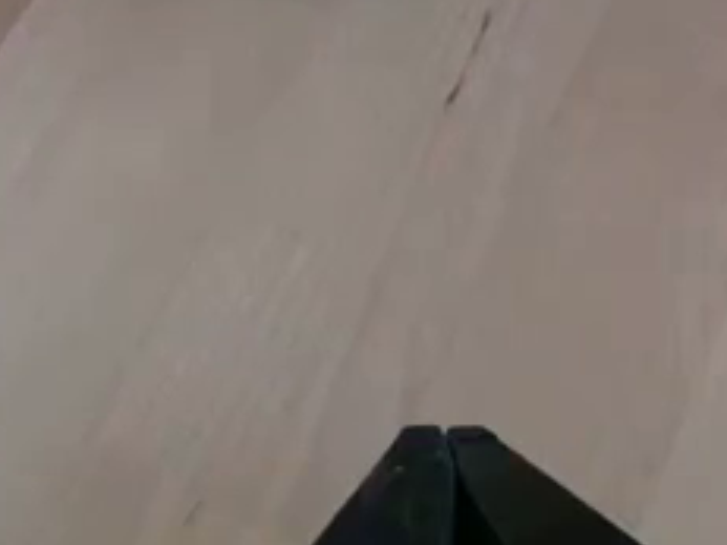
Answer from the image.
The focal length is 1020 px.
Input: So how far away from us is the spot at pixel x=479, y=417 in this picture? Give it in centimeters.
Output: 18.2 centimeters.
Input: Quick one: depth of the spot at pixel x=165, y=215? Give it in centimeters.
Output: 17.5 centimeters.
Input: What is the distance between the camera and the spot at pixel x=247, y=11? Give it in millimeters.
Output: 187 millimeters.
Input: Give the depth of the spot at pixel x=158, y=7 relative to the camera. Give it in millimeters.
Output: 183 millimeters.
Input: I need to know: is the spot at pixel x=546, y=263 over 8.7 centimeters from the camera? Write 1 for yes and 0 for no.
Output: 1
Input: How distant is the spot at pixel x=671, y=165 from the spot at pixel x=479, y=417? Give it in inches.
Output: 2.5 inches.
